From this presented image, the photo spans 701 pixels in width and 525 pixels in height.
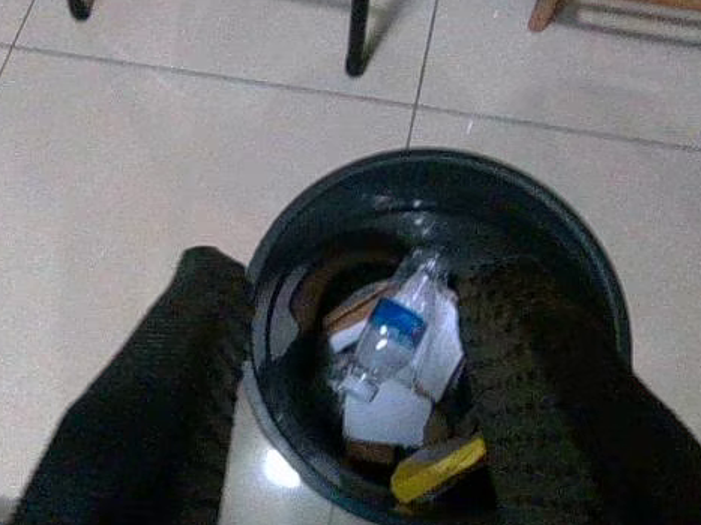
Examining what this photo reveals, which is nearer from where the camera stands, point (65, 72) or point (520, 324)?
point (520, 324)

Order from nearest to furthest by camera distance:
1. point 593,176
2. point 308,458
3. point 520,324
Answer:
point 520,324
point 308,458
point 593,176

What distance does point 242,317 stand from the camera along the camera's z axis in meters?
0.087

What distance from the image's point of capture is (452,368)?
586 millimetres

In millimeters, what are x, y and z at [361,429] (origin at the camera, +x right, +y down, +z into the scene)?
(8, 145, 540)

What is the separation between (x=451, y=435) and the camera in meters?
0.554

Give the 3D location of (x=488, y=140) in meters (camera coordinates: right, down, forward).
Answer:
(0.158, -0.141, 0.702)

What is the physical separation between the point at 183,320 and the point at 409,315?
0.481m

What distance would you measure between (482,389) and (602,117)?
0.689 meters

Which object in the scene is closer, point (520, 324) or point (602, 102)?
point (520, 324)

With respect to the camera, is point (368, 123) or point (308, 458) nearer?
point (308, 458)

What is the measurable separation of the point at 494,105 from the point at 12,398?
639 mm

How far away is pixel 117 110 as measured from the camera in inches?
29.37

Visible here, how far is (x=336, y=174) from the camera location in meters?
0.420

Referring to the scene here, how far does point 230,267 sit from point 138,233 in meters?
0.653

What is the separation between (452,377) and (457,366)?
11 mm

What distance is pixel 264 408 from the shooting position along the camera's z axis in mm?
408

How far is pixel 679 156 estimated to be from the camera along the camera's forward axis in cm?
68.7

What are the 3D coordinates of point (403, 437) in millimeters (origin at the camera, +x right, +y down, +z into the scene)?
(44, 149, 532)

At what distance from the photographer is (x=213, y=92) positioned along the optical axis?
74.2 centimetres

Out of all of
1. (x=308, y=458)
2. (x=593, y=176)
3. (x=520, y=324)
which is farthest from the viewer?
(x=593, y=176)

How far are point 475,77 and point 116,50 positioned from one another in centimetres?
46.4

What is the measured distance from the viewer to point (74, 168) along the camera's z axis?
72.9cm
